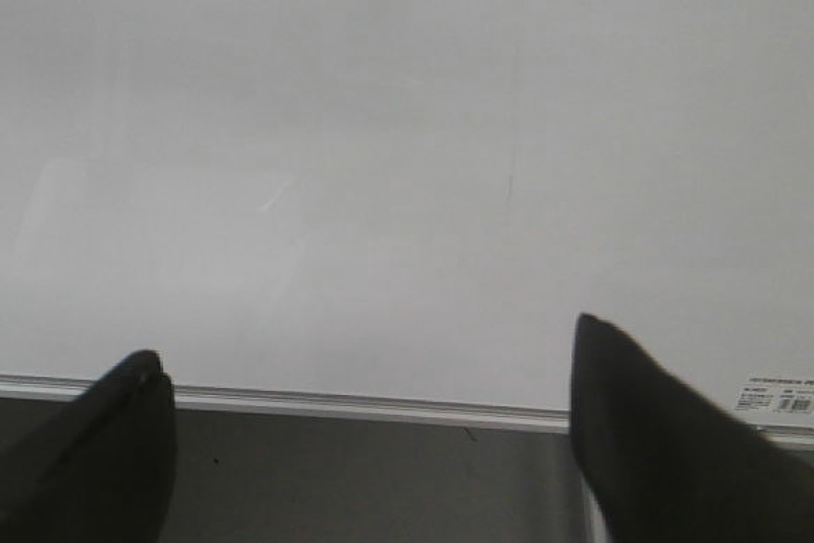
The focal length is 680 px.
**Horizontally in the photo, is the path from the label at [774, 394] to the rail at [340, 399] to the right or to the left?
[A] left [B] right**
[A]

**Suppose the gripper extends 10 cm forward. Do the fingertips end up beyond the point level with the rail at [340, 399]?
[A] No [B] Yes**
[A]

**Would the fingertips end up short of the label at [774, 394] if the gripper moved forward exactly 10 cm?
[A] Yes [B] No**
[A]

